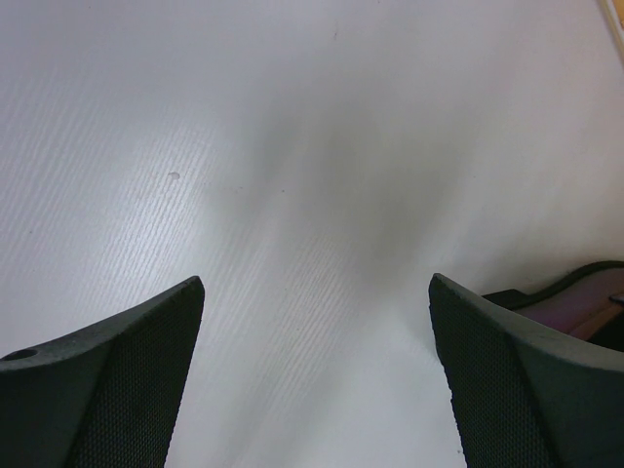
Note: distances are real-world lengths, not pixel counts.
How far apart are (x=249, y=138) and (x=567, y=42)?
0.279 m

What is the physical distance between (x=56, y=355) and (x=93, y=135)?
0.228 m

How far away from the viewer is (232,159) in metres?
0.279

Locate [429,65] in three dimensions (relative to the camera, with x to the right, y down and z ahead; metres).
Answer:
(0.088, -0.133, 0.297)

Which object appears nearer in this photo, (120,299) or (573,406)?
(573,406)

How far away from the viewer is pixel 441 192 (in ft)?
1.047

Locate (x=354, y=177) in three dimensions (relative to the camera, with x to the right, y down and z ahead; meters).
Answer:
(0.029, -0.045, 0.301)

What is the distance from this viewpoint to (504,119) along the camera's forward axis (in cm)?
31.9

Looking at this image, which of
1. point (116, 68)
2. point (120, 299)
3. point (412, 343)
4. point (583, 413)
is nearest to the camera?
point (583, 413)

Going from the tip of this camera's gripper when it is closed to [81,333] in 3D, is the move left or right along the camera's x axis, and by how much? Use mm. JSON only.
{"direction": "left", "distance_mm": 55}

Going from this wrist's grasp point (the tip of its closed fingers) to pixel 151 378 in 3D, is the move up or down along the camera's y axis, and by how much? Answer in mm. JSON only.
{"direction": "down", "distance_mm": 21}

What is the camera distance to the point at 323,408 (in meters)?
0.334

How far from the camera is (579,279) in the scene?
346 mm

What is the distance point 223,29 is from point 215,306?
20.1 centimetres

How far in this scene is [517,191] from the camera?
0.334 meters

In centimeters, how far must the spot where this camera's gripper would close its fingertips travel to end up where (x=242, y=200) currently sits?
15.4

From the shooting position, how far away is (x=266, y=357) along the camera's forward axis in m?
0.314

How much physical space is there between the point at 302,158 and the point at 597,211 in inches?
11.21

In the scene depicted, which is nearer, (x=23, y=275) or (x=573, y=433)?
(x=573, y=433)

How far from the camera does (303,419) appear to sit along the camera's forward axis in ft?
1.089

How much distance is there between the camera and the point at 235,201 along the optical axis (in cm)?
28.6

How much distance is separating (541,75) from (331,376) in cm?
31.2

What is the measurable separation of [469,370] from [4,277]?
0.994 ft

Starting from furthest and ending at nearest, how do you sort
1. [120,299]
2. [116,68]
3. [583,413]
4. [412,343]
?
[412,343]
[120,299]
[116,68]
[583,413]

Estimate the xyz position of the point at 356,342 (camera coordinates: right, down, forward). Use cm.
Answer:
(3.3, 9.2, 32.8)

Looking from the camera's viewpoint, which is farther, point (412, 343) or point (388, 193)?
point (412, 343)

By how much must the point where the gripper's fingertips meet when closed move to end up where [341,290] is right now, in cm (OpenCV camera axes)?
(2.2, 2.6, 16.7)
